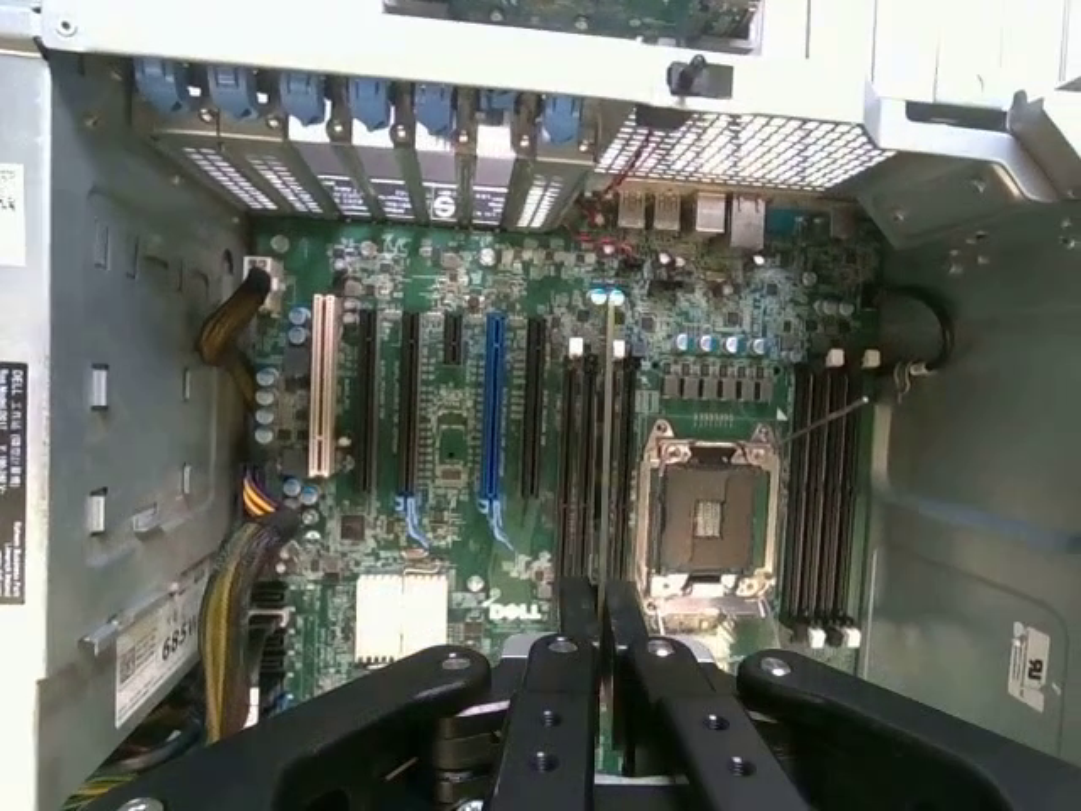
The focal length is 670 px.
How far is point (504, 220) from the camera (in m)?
0.314
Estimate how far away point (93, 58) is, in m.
0.188
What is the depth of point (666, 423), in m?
0.349
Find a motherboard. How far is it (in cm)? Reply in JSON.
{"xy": [497, 414], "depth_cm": 33.1}
